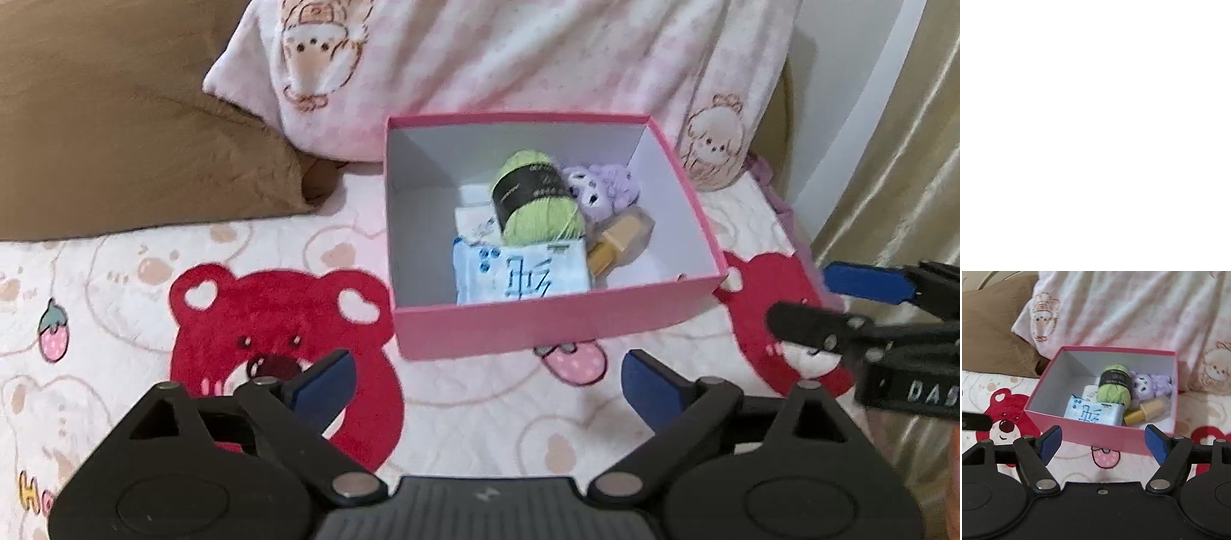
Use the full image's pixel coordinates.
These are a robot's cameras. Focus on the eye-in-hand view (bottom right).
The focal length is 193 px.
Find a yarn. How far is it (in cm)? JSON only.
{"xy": [1115, 387], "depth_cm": 40.3}
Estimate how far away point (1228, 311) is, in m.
0.332
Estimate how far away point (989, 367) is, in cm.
60.7
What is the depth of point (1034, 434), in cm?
43.3
